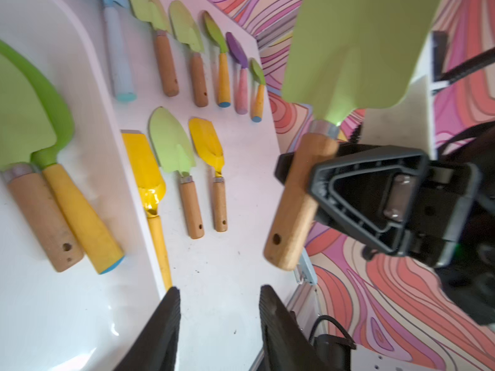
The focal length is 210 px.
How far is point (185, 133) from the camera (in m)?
0.345
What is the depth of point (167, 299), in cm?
8.3
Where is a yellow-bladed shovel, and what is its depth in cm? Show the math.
Pixel: (207, 143)
Edge pixels: (200, 118), (227, 223)
Span in pixels = √((227 - 200)² + (223 - 118)²) = 108 px
Physical span ≈ 17.6 cm
Depth = focal length × physical span / span in pixels = 210 × 17.6 / 108 = 34.2 cm
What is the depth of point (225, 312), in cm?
35.0
